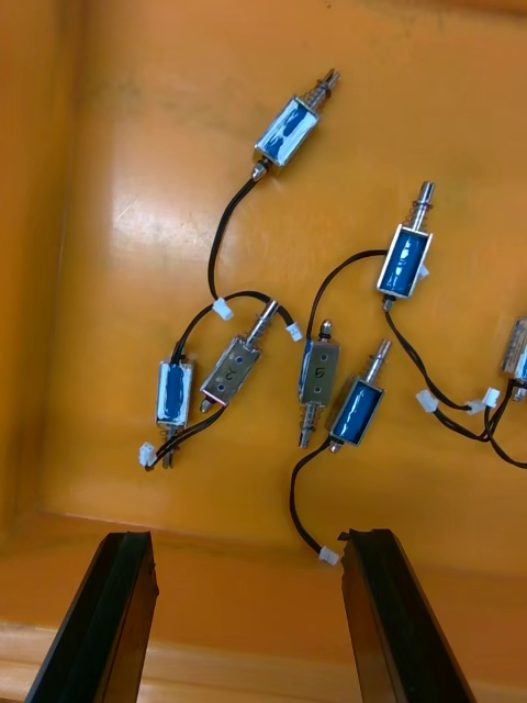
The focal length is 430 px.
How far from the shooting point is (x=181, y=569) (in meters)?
0.193

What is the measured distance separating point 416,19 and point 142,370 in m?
0.207

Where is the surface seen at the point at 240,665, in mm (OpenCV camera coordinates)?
(-4, 118, 155)

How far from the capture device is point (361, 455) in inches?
8.46

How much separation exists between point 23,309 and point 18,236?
3.1 cm

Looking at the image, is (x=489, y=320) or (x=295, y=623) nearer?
(x=295, y=623)

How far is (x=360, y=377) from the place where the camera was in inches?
8.13

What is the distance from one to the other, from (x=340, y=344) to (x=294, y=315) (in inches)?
1.04

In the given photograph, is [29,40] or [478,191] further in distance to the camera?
[478,191]

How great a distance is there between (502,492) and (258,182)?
196 millimetres

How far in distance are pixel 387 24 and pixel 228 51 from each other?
7.3cm

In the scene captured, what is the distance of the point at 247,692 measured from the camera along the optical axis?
0.513 feet

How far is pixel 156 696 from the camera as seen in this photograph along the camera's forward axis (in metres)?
0.156

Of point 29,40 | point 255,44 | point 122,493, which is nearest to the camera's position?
point 29,40

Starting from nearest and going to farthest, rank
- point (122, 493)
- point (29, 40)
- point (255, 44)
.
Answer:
point (29, 40), point (255, 44), point (122, 493)

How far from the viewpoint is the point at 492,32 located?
196 mm

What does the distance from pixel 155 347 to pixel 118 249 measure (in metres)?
0.049

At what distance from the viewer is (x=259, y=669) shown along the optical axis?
0.156m

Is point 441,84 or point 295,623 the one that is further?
point 441,84

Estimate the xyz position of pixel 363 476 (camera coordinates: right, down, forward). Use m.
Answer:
(0.055, 0.068, 0.216)

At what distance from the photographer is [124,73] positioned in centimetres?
19.6

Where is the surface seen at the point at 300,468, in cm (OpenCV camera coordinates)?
(2.3, 6.3, 21.4)

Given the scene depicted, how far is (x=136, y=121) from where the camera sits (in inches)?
7.79
